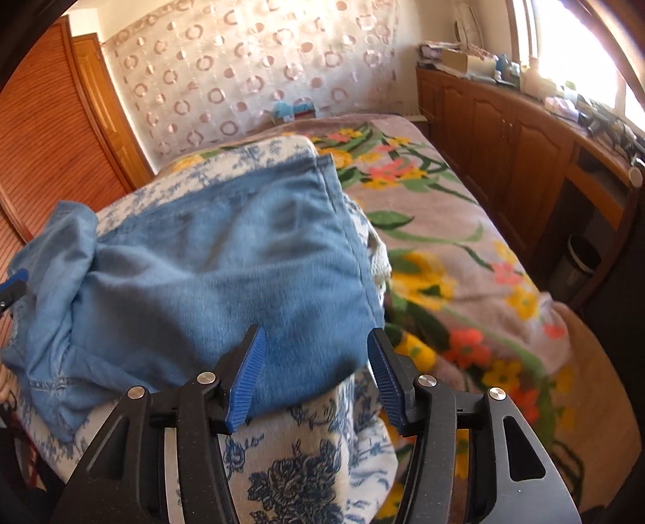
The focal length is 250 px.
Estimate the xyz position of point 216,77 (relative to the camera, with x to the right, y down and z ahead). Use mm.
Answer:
(-765, -1466, 1389)

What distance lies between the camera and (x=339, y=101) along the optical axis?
1.609m

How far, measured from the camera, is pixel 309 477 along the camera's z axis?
8.7 centimetres

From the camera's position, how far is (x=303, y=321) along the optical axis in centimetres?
12.8

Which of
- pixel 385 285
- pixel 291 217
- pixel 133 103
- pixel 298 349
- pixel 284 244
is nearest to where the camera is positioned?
pixel 298 349

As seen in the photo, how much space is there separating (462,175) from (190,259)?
165.5 cm

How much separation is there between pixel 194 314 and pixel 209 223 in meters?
0.115

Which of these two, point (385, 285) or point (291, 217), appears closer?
point (291, 217)

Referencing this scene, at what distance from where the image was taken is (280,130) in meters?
1.162

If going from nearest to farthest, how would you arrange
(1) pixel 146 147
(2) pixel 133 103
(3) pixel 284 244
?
(3) pixel 284 244
(2) pixel 133 103
(1) pixel 146 147

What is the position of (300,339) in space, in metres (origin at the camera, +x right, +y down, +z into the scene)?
(-0.008, 0.037, 0.123)

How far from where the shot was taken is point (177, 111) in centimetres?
153.9

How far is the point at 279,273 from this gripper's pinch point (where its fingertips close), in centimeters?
4.3

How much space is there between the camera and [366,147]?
34.66 inches

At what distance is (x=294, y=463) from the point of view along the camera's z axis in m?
0.092

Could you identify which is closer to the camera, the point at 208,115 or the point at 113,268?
the point at 113,268

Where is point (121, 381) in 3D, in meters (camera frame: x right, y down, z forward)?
(-0.127, 0.075, 0.112)

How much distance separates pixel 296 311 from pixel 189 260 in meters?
0.112

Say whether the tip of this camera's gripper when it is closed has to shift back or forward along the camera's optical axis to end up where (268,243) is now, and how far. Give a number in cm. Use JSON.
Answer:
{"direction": "forward", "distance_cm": 4.7}

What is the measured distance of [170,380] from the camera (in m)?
0.116

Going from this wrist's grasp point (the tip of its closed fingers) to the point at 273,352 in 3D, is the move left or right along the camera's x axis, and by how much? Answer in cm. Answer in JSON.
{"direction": "left", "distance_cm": 2.2}

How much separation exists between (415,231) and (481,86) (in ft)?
3.510

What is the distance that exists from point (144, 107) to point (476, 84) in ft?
8.001

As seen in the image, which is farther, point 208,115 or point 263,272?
point 208,115

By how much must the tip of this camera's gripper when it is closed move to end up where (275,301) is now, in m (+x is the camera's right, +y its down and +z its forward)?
(-0.023, -0.018, 0.005)

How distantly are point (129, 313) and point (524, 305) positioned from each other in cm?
57.2

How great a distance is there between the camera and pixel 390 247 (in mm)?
511
